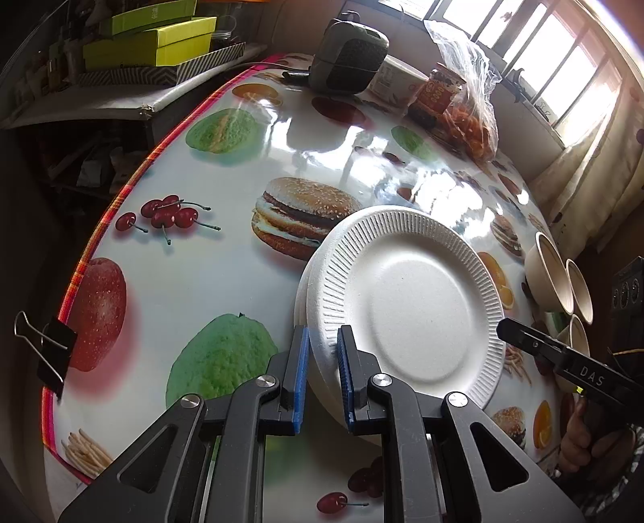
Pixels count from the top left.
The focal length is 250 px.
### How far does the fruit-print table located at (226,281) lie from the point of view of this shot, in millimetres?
Approximately 148 mm.

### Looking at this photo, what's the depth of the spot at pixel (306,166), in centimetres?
Approximately 21.9 cm.

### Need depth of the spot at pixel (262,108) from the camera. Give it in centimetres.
Approximately 25.0 cm.

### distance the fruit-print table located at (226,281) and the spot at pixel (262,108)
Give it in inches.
Approximately 9.0 in.

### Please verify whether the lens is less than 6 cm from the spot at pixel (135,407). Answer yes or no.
No.

